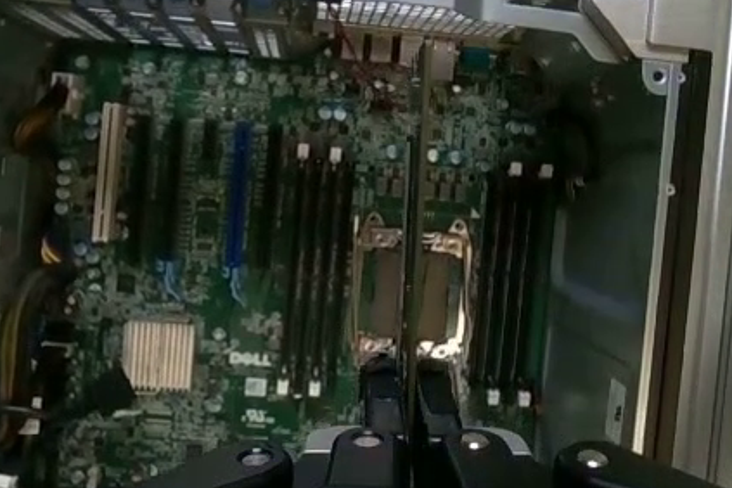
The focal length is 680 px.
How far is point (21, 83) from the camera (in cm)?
38.4
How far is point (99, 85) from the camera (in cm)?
42.7
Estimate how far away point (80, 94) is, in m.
0.414
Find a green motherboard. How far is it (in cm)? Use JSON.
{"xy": [234, 189], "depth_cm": 43.2}
